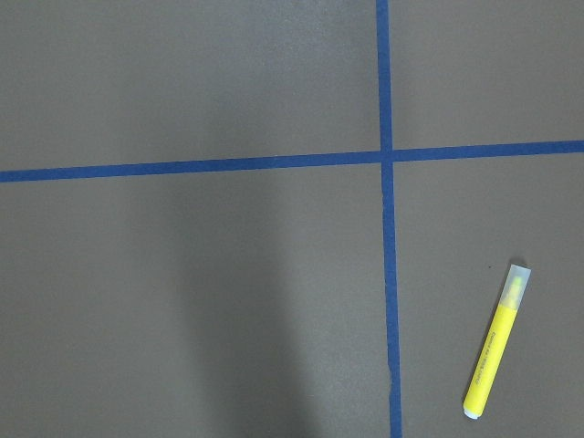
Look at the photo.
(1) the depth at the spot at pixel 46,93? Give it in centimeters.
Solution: About 37.2 centimeters from the camera.
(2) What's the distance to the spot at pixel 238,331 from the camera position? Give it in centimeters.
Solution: That's 37.1 centimeters.
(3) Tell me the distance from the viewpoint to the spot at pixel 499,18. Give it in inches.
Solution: That's 13.6 inches.
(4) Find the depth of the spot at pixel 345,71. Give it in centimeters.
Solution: Depth: 35.5 centimeters.
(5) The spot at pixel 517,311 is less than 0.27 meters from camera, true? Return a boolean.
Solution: False
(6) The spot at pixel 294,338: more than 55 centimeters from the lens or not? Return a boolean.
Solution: False
